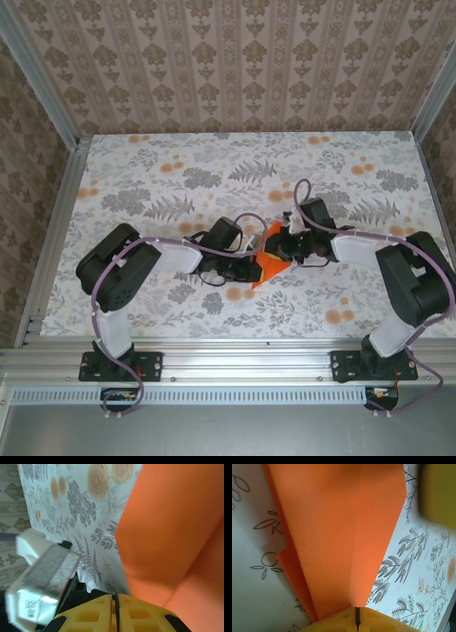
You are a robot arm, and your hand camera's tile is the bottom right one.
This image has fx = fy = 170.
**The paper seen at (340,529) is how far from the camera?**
0.078 meters.

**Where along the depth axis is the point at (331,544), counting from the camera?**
0.075 meters.

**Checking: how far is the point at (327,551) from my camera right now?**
0.074 meters.

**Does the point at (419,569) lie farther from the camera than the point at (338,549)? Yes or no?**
Yes.

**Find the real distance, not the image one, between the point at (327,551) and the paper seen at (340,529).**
0.012 meters.

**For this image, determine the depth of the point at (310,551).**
0.069 meters.

